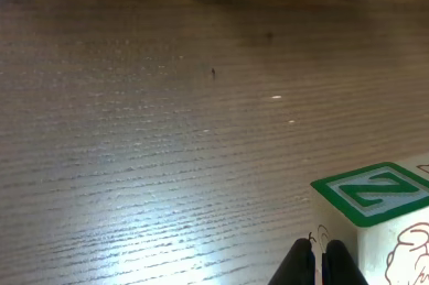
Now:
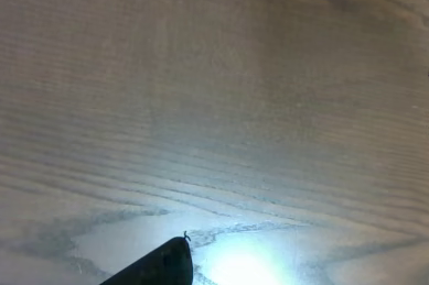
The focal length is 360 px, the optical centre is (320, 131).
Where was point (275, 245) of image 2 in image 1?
out of view
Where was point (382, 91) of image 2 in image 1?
[140, 126]
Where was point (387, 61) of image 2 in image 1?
[132, 73]
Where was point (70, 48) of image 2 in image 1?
out of view
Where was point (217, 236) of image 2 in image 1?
out of view
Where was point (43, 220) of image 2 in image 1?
out of view
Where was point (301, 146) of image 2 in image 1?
[20, 260]
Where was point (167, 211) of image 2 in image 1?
out of view
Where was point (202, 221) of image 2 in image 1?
out of view
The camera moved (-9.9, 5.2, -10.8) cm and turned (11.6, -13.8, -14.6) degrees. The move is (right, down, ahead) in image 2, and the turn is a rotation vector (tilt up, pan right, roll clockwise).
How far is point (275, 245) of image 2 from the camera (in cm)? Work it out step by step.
Match in image 1: out of view, so can't triangulate
Depth by eye ≈ 29.4 cm
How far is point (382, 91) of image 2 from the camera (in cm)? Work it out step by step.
Match in image 1: (140, 126)
Lens distortion: small
Without the rotation = (140, 126) rotated by (-11.6, 13.8, 14.6) degrees = (235, 165)
Parallax in x = 235 - 382 = -147 px
Pixels from centre = 235 - 320 = -85 px
Depth = (focal length * move right - pixels from centre * move ahead) / parallax = (360 * (-9.9) - (-85) * (-10.8)) / (-147) = (-3564 - 918) / (-147) = -4482 / (-147) = 30.5 cm
